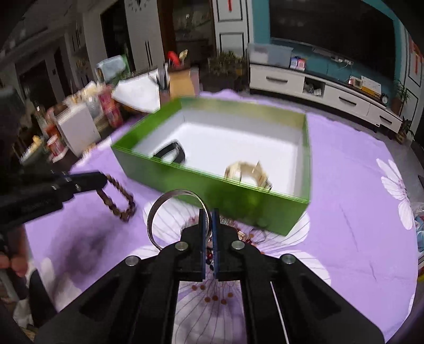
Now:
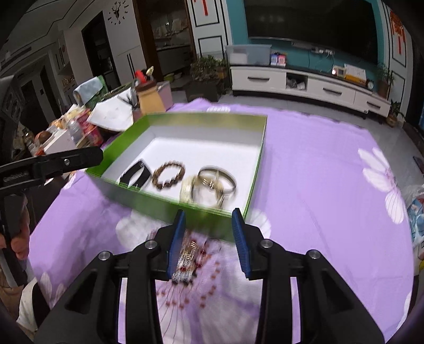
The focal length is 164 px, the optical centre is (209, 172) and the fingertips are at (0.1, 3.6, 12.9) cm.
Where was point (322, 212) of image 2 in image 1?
[351, 210]
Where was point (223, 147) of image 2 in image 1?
[258, 139]
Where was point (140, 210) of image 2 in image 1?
[174, 190]
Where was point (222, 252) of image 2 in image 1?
[265, 242]
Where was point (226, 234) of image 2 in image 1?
[270, 224]
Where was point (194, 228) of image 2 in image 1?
[237, 218]
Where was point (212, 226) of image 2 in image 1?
[258, 214]
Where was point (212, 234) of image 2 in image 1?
[257, 223]
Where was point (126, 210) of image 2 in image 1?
[155, 192]
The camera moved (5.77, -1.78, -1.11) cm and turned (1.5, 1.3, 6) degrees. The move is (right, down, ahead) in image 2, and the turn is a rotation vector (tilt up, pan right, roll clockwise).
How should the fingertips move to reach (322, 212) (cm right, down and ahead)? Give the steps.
In image 1: (351, 210)
Lens distortion: too large to triangulate
Estimated depth ≈ 19.4 cm
Right of the camera ≈ 16.7 cm
Down from the camera ≈ 5.9 cm
From the fingertips = (right, down, depth) − fingertips = (16.7, 5.9, 19.4) − (0.1, 3.6, 12.9) = (16.6, 2.3, 6.5) cm
Between the fingers? no
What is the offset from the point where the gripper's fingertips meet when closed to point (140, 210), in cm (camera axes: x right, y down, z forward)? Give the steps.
In image 1: (174, 190)
Lens distortion: too large to triangulate
Estimated depth ≈ 22.3 cm
Right of the camera ≈ -10.3 cm
Down from the camera ≈ 5.7 cm
From the fingertips = (right, down, depth) − fingertips = (-10.3, 5.7, 22.3) − (0.1, 3.6, 12.9) = (-10.4, 2.1, 9.4) cm
Between the fingers? no
